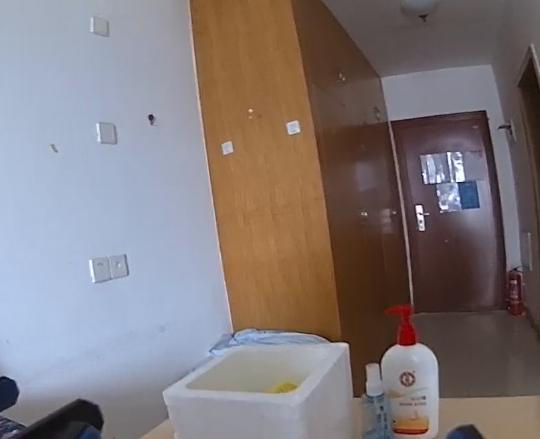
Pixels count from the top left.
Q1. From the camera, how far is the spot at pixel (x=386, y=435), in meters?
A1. 0.48m

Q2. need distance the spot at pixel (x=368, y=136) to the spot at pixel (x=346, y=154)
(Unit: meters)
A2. 0.74m

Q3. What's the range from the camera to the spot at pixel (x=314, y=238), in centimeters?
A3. 190cm

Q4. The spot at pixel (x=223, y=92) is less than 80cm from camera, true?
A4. No

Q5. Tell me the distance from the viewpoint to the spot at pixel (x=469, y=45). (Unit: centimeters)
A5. 323cm

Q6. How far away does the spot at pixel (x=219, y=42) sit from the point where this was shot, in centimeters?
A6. 208cm

